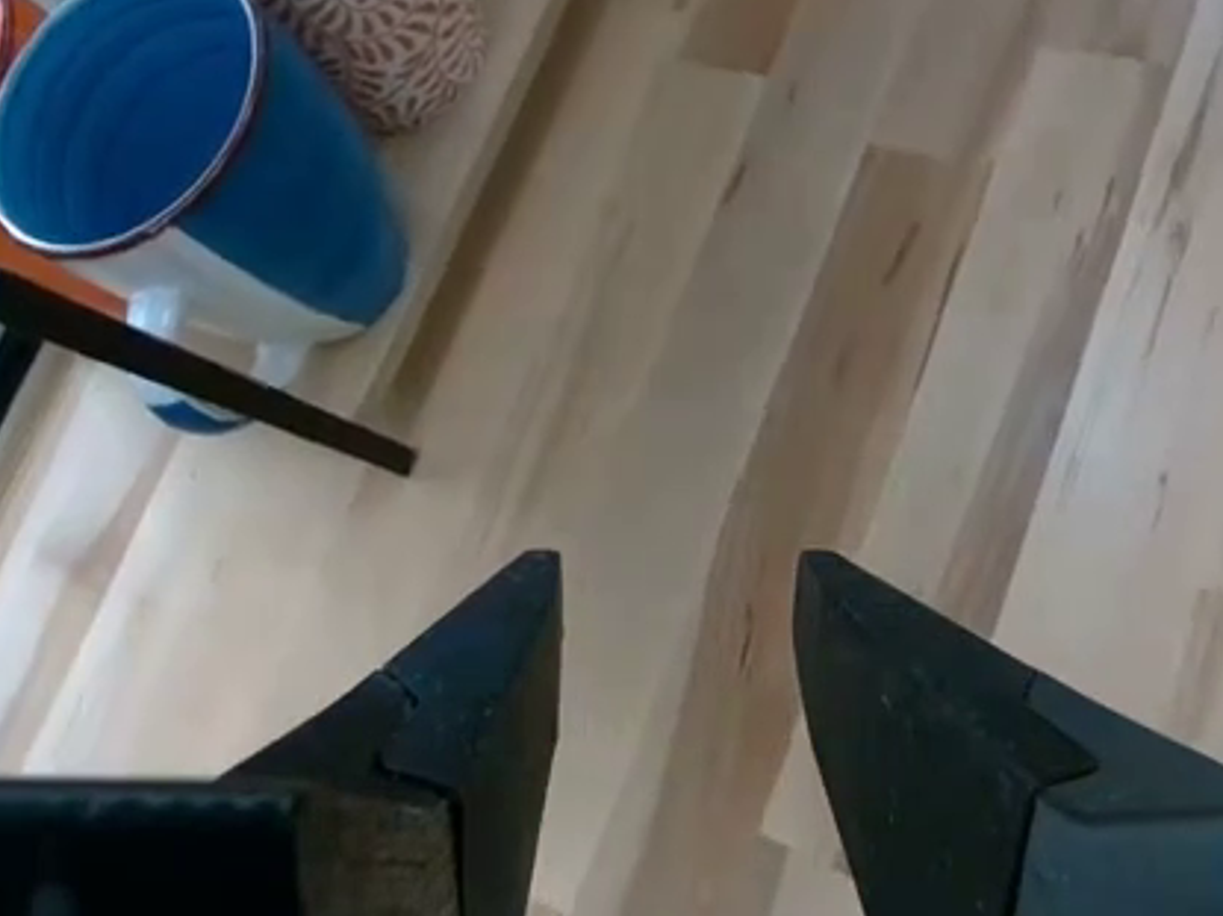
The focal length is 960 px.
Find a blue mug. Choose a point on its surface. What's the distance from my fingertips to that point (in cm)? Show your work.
Where the fingertips would meet: at (695, 597), depth ≈ 11.0 cm
Blue mug: at (240, 154), depth ≈ 22.7 cm
Ahead = object depth - fingertip depth = 22.7 - 11.0 = 11.7 cm
Right of the fingertips ≈ -9.8 cm
Down from the fingertips ≈ -8.5 cm
Distance = sqrt(ahead^2 + right^2 + down^2) = sqrt(11.7^2 + (-9.8)^2 + (-8.5)^2) = 17.5 cm
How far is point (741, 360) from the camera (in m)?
0.329
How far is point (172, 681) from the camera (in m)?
0.360
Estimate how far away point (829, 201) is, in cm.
33.5
